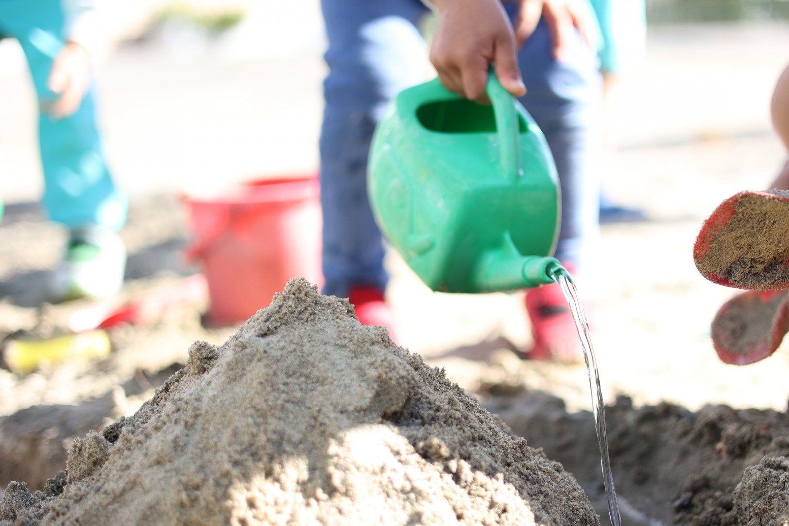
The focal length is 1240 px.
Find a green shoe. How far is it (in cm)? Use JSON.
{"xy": [90, 265], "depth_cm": 167.5}
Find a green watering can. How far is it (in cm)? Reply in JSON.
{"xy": [466, 189], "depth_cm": 102.9}
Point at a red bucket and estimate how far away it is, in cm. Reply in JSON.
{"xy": [256, 243], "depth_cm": 148.7}
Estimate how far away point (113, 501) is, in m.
0.847
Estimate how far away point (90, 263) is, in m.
1.680
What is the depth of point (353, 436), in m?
0.845
